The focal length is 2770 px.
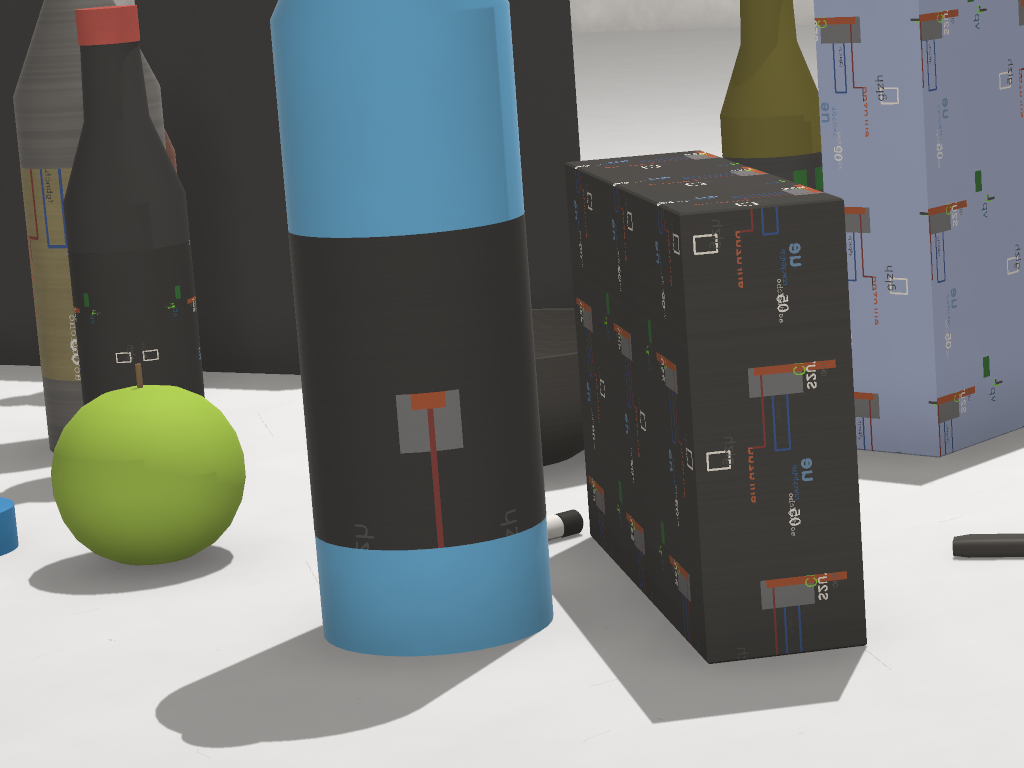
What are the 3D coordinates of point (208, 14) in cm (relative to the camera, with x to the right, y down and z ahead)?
(-17.8, -21.7, 162.4)

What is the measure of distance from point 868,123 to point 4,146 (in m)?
0.657

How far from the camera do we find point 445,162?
0.985 meters

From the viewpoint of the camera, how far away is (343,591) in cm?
102.4

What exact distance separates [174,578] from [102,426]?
0.070 metres

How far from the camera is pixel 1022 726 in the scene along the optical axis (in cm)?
88.1

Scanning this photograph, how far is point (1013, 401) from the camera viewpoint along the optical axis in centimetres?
132.8

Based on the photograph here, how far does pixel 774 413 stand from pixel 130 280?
469mm

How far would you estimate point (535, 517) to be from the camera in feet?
3.382

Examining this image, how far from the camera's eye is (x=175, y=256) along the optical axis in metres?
1.349

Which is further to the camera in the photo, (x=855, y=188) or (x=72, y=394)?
(x=72, y=394)

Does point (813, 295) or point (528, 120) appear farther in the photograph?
point (528, 120)

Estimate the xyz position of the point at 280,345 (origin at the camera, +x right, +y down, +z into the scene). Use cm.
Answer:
(-13.7, -2.3, 164.2)

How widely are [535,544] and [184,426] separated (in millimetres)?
198

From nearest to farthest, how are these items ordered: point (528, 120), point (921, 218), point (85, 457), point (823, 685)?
point (823, 685) < point (85, 457) < point (921, 218) < point (528, 120)

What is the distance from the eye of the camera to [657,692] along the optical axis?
0.947 metres

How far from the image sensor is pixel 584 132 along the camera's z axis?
309.5cm

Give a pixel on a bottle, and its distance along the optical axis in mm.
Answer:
(127, 225), 1334 mm
